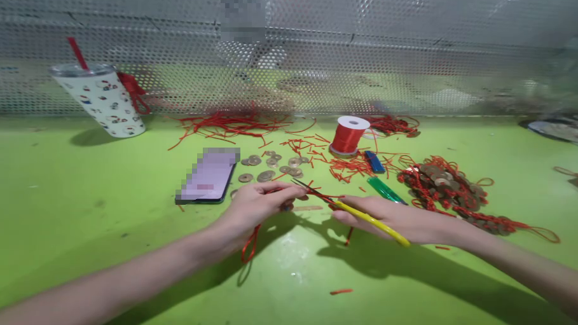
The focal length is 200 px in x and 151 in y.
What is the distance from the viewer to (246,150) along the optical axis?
0.45m

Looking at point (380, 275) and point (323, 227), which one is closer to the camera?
point (380, 275)

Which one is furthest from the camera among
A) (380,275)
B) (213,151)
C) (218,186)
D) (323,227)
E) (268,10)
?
(268,10)

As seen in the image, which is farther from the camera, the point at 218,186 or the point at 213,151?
the point at 213,151

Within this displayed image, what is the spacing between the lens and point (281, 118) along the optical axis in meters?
0.58

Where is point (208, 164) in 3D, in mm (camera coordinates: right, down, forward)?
(-156, 5, 397)

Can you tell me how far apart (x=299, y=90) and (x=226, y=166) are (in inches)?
22.42

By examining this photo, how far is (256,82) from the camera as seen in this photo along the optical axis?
63.2 cm

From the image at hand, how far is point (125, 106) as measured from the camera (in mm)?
411

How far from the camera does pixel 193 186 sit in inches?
13.83

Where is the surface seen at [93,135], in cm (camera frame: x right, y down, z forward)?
(-44.0, -8.2, 46.2)

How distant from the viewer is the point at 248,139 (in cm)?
48.5

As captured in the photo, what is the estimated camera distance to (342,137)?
1.399 ft

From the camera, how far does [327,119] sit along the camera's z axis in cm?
58.4

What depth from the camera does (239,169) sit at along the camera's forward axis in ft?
1.32

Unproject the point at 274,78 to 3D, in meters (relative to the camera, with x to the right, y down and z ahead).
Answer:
(-0.056, -0.415, 0.707)

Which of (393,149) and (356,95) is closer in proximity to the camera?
(393,149)

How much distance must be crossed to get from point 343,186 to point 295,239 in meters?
0.15

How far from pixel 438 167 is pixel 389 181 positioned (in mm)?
111

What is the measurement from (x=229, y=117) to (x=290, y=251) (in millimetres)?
458

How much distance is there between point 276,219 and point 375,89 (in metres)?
0.89

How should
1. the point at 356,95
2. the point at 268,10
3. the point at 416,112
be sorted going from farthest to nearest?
the point at 356,95, the point at 416,112, the point at 268,10

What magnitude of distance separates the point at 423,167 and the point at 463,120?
474 millimetres
